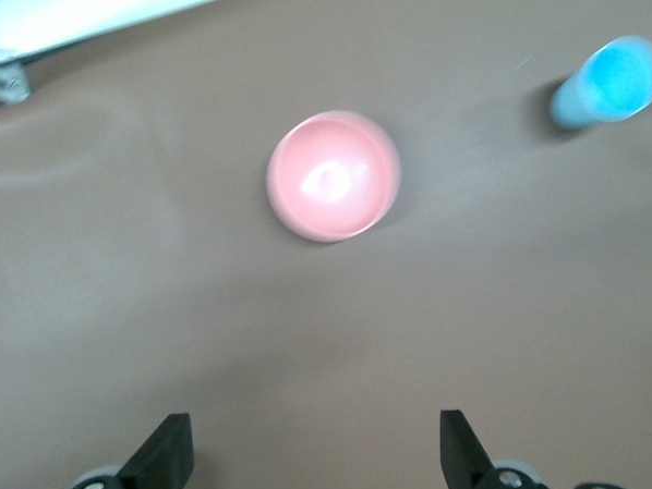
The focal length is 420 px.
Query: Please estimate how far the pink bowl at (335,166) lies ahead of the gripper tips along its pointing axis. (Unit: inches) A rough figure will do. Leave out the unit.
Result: 14
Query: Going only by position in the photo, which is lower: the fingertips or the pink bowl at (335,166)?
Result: the fingertips
